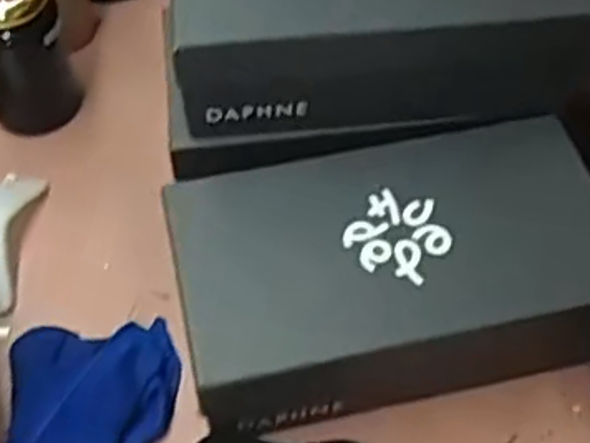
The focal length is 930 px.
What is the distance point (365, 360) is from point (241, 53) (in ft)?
0.704

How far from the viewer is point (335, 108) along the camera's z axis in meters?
0.665

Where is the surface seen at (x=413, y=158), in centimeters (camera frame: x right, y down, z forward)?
(8.5, -4.6, 66.9)

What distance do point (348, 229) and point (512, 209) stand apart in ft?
0.380

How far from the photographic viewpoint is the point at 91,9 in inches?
34.30

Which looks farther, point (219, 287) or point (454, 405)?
point (454, 405)

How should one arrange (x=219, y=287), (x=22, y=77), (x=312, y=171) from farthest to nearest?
(x=22, y=77) → (x=312, y=171) → (x=219, y=287)

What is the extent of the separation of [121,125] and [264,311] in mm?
313

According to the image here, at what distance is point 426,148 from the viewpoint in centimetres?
67.7

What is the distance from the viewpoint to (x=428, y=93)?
66.3cm

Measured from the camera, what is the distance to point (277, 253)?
614 millimetres

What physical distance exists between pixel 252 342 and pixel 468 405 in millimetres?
178

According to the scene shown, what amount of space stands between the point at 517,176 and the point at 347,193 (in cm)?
12.3

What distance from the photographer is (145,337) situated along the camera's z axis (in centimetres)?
66.9

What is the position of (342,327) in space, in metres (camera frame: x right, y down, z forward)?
(0.029, 0.066, 0.589)

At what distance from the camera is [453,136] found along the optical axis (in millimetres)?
686

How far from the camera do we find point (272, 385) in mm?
591

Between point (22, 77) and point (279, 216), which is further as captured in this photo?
point (22, 77)

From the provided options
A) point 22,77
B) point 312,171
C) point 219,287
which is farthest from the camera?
point 22,77

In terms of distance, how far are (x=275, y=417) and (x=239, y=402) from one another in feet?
0.126

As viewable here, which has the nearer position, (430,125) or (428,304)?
(428,304)

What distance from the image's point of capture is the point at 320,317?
1.940ft

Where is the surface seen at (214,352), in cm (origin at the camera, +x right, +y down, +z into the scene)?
(-4.9, 8.0, 57.4)
